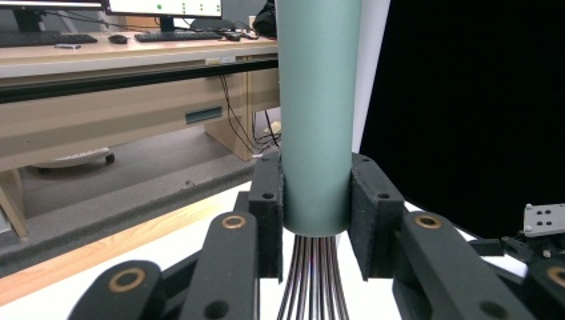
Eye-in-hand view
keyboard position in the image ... column 180, row 35
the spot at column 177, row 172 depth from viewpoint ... 5.8 feet
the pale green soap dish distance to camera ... pale green soap dish not found
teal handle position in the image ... column 319, row 114
